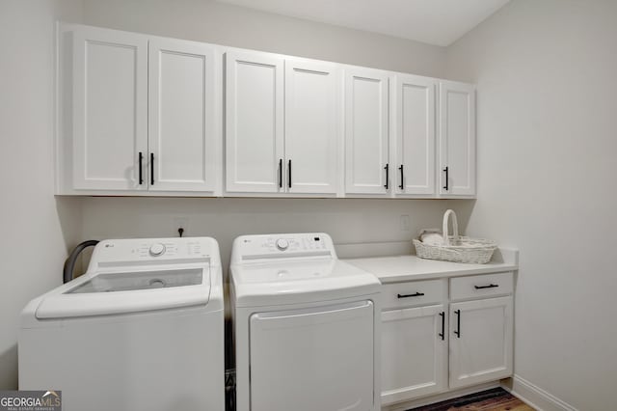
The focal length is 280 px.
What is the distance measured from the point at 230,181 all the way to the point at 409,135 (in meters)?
1.30

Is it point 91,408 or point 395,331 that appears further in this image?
point 395,331

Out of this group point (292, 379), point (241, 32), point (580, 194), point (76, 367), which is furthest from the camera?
point (241, 32)

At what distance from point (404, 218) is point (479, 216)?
0.56m

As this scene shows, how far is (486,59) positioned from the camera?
2.17 metres

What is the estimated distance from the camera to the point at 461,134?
2195 millimetres

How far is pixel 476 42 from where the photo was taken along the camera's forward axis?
225 centimetres

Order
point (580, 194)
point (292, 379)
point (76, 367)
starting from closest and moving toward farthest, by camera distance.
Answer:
point (76, 367), point (292, 379), point (580, 194)

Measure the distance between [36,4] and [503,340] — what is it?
3.20 m

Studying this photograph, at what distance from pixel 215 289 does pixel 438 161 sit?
1795 millimetres

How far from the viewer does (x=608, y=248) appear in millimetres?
1459

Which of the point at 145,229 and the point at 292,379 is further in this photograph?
the point at 145,229

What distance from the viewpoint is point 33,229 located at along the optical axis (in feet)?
4.21

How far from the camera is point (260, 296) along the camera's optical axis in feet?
3.92

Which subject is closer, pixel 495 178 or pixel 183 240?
pixel 183 240

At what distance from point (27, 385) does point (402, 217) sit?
7.69 feet

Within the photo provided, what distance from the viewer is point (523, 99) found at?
74.4 inches

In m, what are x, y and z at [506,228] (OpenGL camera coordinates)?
(1.41, -0.16, -2.01)

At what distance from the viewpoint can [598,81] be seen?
1.50m

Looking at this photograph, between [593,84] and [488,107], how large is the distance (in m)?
0.66

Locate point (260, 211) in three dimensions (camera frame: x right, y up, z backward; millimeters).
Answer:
(-347, -46, -2051)

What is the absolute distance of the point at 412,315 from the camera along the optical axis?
1.68 m

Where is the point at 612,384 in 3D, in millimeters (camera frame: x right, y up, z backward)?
(1548, -910, -1436)
